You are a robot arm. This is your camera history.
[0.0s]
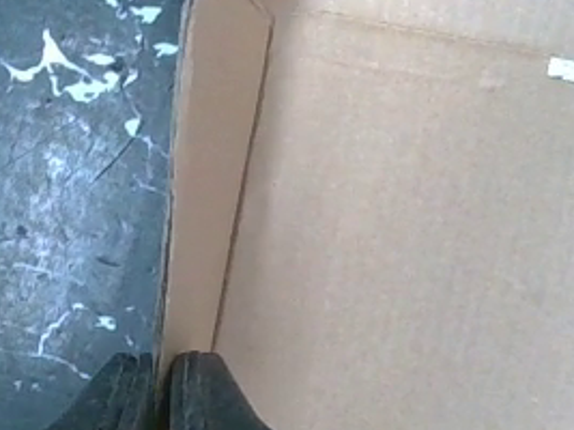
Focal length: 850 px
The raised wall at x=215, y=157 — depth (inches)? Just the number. 7.2
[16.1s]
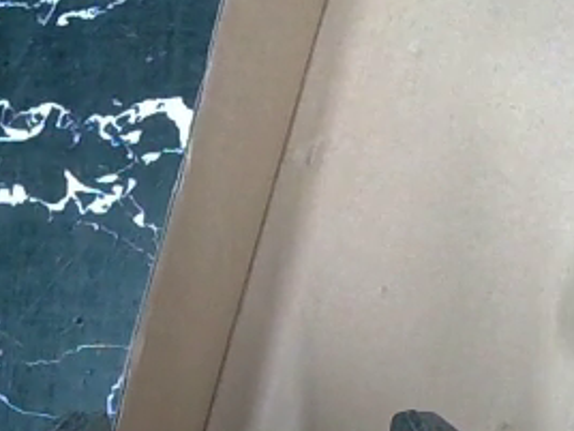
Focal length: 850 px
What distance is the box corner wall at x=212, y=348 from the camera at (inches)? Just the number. 8.6
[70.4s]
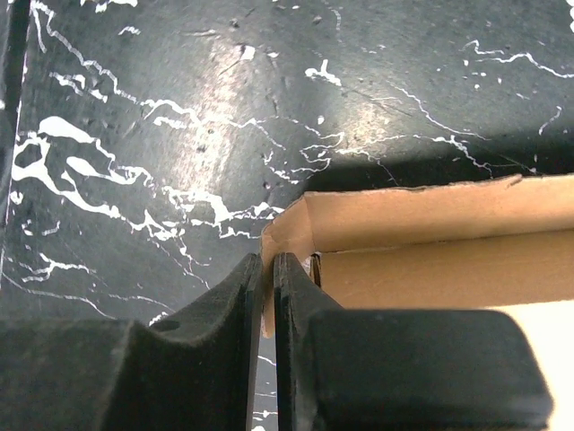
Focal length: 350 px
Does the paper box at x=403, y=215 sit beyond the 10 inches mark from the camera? Nope.
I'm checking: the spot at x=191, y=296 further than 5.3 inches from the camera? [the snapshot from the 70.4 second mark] Yep.
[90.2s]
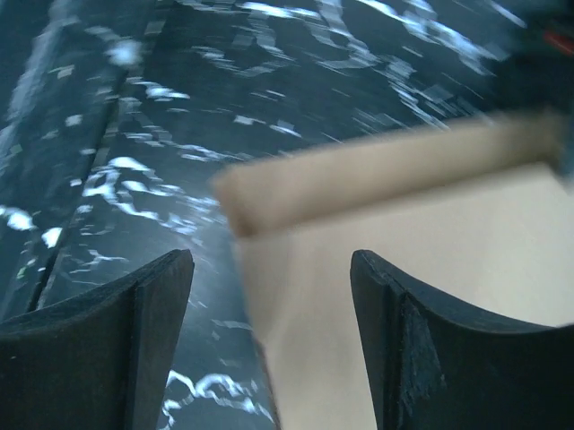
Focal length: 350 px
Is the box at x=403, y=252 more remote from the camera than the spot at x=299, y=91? Nope.
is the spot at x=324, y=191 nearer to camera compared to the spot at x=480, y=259 Nope.
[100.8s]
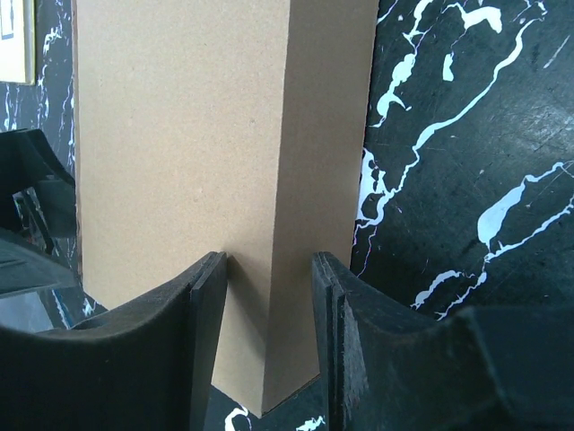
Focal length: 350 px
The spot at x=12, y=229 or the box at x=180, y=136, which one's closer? box at x=180, y=136
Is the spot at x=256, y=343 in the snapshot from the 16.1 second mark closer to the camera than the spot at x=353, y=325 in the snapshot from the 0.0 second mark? Nope.
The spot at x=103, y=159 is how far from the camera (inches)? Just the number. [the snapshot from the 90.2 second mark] 10.9
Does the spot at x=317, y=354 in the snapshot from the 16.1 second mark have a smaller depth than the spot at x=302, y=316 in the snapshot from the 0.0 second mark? Nope.
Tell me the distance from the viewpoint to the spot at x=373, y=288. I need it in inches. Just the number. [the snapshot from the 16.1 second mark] 8.8
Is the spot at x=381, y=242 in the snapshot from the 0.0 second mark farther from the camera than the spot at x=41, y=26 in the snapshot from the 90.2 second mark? Nope.
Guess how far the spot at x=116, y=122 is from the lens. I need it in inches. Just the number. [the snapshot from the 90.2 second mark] 11.1
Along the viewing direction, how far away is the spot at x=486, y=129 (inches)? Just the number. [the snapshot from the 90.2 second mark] 10.0
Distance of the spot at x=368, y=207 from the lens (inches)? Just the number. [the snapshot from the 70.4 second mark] 5.8
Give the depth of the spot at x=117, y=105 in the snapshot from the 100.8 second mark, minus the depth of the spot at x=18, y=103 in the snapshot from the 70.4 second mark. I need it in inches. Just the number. 1.1
